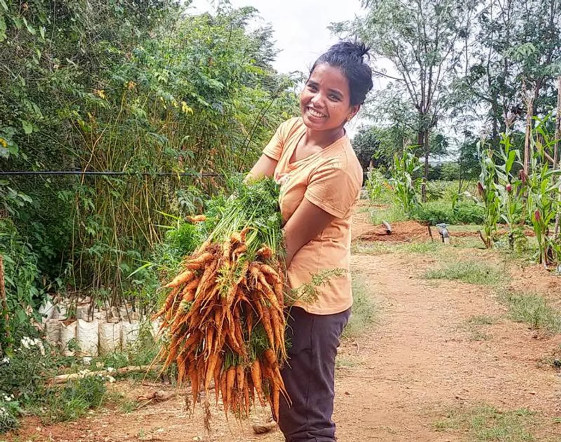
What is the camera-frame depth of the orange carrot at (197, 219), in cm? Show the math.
Opposite edges: (186, 220), (206, 217)
Real size across the view ≈ 5.9 cm
Size in pixels = √((206 − 186)² + (220 − 217)²) = 20 px
Focal length ≈ 620 px
Depth = focal length × real size ÷ size in pixels = 620 × 5.9 ÷ 20 = 182.9 cm
